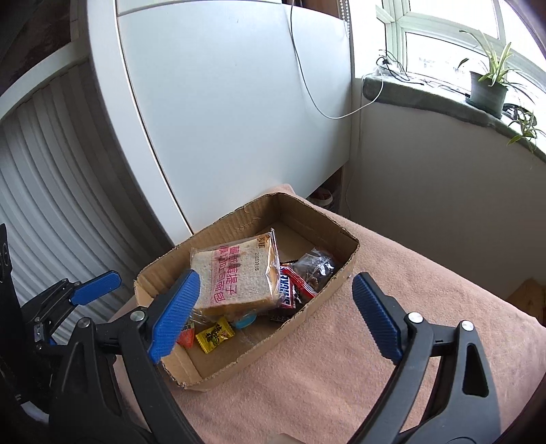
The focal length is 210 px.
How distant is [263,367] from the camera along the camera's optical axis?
0.631 ft

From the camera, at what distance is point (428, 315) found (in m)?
0.200

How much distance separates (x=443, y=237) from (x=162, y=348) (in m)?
0.857

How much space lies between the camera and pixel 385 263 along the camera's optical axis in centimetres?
27.3

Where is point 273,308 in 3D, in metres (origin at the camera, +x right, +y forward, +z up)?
(-0.001, 0.216, -0.102)

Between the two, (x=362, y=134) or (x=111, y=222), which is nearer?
(x=111, y=222)

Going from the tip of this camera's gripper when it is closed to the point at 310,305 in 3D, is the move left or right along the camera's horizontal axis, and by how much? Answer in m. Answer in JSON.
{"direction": "right", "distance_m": 0.035}

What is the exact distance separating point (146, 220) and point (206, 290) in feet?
0.907

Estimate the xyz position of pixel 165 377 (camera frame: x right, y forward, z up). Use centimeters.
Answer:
(-13.7, 17.8, -20.4)

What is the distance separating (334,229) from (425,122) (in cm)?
50.9

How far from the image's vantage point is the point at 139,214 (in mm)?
377

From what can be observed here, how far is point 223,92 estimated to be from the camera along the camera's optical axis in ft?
0.935

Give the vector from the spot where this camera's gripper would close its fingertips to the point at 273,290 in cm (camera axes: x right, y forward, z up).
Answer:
(-0.2, 7.6, -3.9)

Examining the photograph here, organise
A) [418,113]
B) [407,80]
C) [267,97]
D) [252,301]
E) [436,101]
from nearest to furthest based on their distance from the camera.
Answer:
[252,301] → [267,97] → [436,101] → [418,113] → [407,80]

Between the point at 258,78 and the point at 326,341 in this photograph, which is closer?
the point at 326,341

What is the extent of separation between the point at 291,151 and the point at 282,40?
261 millimetres

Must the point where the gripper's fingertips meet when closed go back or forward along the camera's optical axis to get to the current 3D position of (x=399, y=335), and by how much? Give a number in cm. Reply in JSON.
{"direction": "back", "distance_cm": 6.9}

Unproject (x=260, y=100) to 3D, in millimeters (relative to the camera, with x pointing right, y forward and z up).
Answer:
(-26, 346, 213)

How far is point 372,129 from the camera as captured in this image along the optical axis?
610 mm

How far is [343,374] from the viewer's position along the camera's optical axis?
175 millimetres

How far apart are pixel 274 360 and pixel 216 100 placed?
36.5cm

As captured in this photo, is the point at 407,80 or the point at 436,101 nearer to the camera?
the point at 436,101

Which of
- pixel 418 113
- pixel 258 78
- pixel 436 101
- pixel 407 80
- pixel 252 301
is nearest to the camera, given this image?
pixel 252 301

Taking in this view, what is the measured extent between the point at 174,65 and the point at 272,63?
19.5 cm

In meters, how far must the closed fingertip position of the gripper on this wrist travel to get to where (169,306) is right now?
0.070

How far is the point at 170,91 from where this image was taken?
0.222 meters

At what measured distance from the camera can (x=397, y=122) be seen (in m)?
0.528
